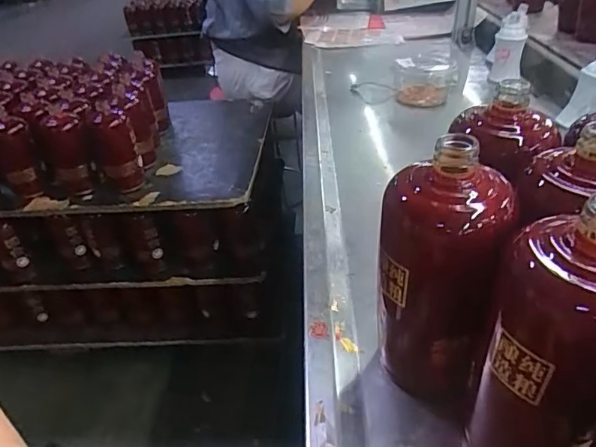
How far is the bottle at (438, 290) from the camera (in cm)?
32.9
